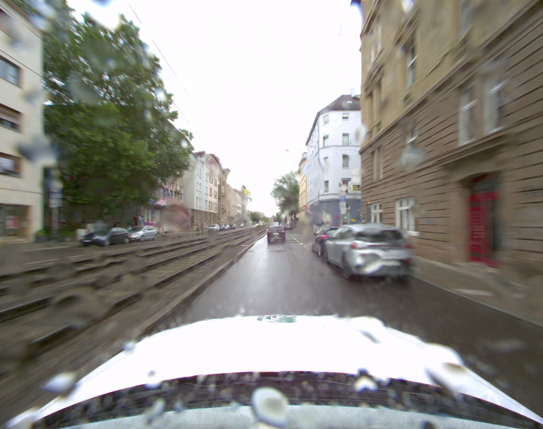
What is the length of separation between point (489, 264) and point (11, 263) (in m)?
17.6

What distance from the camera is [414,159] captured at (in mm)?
11353

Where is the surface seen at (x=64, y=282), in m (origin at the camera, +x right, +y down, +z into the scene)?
(-5.54, 1.80, 6.45)

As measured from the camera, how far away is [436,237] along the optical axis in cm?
920

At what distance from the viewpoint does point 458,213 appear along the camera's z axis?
8148 millimetres

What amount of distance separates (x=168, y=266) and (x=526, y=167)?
11045mm

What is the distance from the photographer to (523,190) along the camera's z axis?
5.94m

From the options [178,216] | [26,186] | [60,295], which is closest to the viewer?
[60,295]

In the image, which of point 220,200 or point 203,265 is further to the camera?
point 220,200

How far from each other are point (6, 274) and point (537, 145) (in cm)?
1481

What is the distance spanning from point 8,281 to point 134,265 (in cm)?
334

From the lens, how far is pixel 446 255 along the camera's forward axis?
845 cm

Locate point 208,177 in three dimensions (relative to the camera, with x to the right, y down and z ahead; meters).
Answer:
(-15.13, -8.70, 58.05)

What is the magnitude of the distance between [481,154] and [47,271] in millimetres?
13722

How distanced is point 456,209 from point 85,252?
19.0 m

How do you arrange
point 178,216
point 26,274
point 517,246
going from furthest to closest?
point 178,216 > point 26,274 > point 517,246

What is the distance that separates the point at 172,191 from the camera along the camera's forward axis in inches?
1630

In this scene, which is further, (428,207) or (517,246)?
(428,207)

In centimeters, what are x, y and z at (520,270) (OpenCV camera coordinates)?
(608, 136, 584)

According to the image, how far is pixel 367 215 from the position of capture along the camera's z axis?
16.6 metres

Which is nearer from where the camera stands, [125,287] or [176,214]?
[125,287]

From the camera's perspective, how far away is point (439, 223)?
9.03m

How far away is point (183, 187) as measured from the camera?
4907 cm
